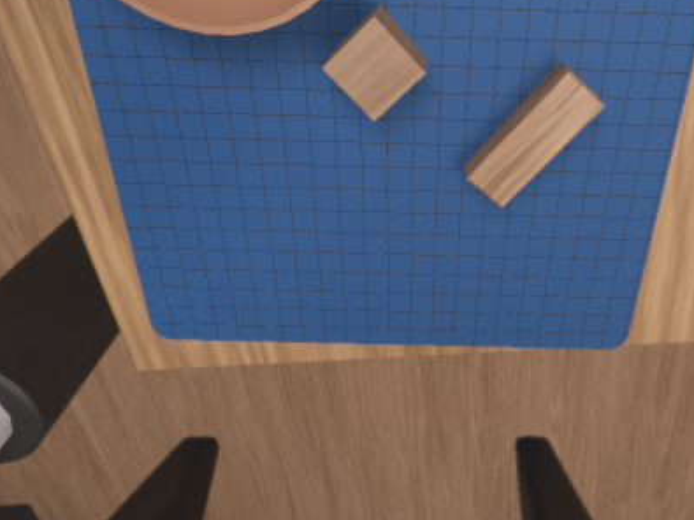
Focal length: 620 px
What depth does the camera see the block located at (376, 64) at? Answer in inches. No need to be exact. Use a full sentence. Measured from the camera, the block located at (376, 64) is 10 inches away.
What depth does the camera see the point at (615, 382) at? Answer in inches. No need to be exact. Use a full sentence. Measured from the camera, the point at (615, 382) is 60 inches away.
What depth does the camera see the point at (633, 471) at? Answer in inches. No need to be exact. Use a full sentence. Measured from the camera, the point at (633, 471) is 67 inches away.
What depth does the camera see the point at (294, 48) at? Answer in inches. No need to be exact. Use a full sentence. Measured from the camera, the point at (294, 48) is 11 inches away.
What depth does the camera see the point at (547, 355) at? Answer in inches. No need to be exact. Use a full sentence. Measured from the camera, the point at (547, 355) is 60 inches away.
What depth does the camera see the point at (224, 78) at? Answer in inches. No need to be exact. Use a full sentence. Measured from the camera, the point at (224, 78) is 12 inches away.
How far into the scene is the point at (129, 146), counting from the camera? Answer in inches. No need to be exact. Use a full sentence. As far as I can tell, the point at (129, 146) is 13 inches from the camera.
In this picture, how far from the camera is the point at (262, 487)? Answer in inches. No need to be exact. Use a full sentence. Measured from the camera, the point at (262, 487) is 74 inches away.
